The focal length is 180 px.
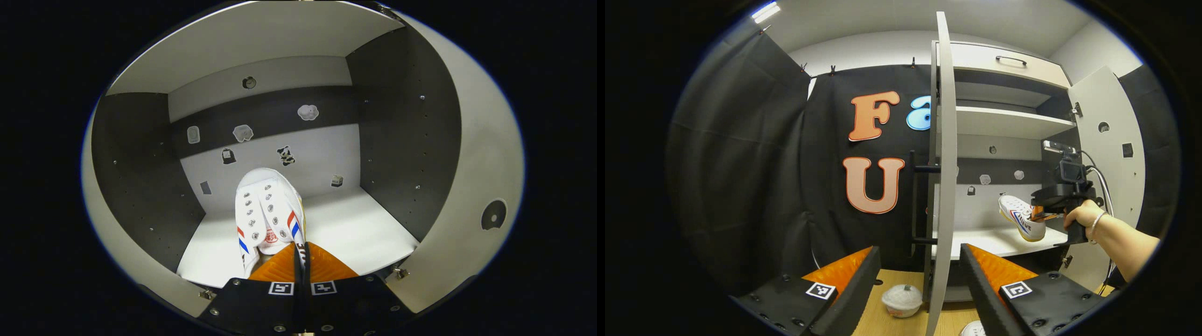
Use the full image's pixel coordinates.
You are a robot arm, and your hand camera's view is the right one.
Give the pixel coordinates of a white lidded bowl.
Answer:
[902, 299]

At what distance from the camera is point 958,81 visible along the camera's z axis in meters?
0.500

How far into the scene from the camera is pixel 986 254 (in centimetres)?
11.0

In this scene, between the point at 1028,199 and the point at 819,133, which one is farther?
the point at 819,133

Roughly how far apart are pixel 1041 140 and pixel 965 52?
54.3 centimetres

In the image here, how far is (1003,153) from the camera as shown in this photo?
620 millimetres

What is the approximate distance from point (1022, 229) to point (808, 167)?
3.504ft

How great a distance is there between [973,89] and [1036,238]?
0.602 metres

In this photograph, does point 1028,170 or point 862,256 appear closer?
point 862,256

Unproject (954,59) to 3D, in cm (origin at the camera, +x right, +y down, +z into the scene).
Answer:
(15.0, -39.4, 42.1)

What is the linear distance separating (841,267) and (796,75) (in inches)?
47.58

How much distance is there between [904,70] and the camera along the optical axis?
0.878 meters

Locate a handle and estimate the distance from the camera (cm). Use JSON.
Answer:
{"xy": [1011, 59], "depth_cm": 38.2}

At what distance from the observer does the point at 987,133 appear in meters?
0.599

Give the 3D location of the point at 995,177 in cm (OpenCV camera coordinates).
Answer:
(37.1, 4.4, 62.6)

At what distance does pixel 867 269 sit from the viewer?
0.108 meters

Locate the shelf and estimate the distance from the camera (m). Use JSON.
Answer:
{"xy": [995, 240], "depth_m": 0.465}

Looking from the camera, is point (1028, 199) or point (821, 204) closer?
point (1028, 199)

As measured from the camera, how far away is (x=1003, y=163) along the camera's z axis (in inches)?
24.43

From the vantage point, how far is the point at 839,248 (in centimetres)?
91.9
